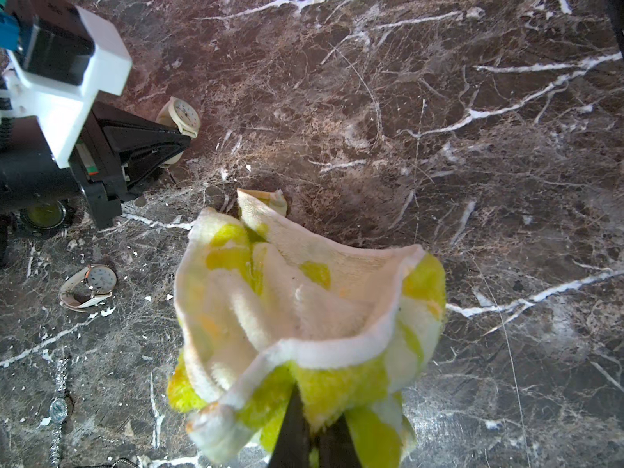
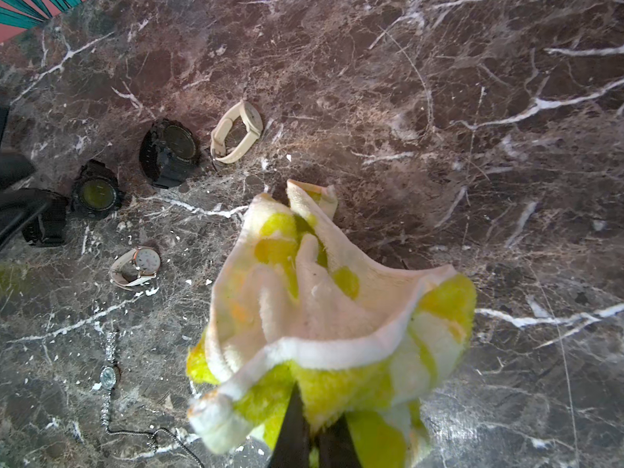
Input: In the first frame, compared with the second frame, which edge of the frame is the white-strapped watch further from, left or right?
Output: Right
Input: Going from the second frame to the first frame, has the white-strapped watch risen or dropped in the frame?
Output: Dropped
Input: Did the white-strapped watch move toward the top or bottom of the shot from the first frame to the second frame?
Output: Top
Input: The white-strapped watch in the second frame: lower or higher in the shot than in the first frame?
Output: Higher
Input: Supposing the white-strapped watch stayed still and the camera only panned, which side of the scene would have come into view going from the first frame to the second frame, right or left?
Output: Left
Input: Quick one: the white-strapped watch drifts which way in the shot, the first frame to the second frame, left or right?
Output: Right
